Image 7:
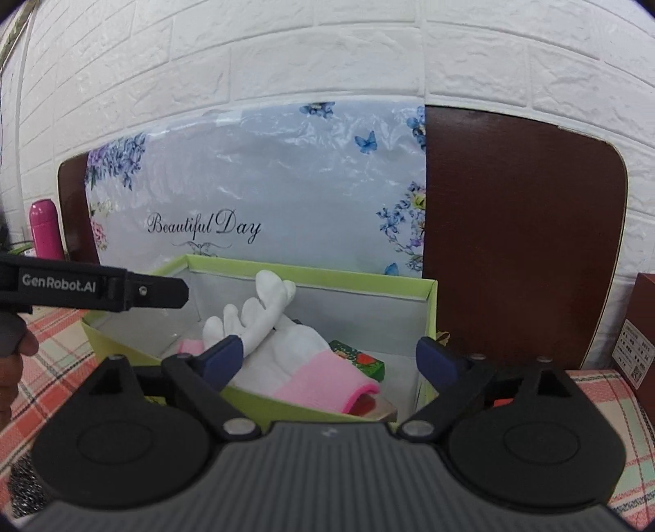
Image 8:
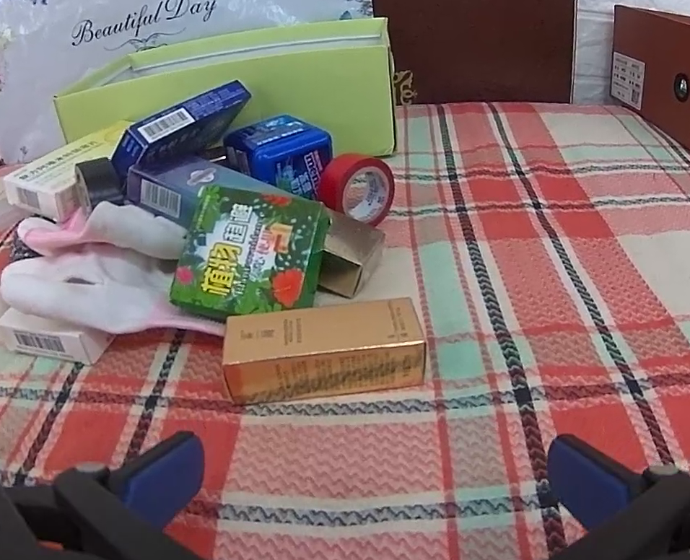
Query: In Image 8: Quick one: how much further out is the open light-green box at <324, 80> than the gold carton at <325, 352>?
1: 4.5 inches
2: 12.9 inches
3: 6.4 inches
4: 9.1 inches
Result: 3
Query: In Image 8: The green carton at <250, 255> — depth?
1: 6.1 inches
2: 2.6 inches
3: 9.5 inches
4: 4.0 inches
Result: 3
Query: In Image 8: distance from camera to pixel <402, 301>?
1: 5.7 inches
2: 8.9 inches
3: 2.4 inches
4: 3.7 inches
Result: 2
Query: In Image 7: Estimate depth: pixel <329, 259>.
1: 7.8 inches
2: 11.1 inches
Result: 2
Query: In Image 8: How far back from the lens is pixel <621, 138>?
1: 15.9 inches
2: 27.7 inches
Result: 1
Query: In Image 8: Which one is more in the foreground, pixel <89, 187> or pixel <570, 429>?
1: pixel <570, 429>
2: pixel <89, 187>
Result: 1
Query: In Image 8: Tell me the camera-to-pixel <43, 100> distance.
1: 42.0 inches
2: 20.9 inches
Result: 2
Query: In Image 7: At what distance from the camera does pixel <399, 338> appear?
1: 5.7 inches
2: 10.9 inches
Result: 2
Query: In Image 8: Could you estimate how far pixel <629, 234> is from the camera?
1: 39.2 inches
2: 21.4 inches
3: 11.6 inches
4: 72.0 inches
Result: 3
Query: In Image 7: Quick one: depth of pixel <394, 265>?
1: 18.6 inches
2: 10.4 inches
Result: 2
